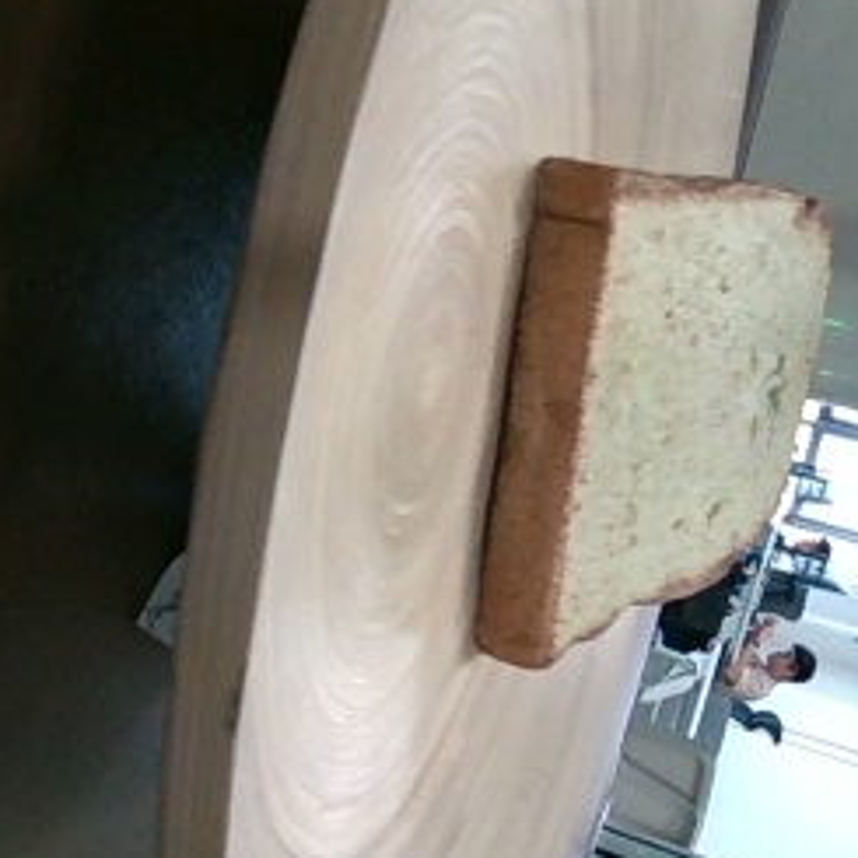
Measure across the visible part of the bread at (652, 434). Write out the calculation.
Real size ≈ 7.6 cm
Endpoints: (628, 603), (689, 180)
Size in pixels = √((689 - 628)² + (603 - 180)²) = 427 px
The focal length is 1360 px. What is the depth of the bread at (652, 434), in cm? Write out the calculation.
Depth = focal length × real size / size in pixels = 1360 × 7.6 / 427 = 24.2 cm
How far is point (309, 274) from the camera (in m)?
0.12
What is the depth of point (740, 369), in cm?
25.5
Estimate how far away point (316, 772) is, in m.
0.19
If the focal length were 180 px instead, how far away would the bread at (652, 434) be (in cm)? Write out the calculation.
Depth = focal length × real size / size in pixels = 180 × 7.6 / 427 = 3.2 cm
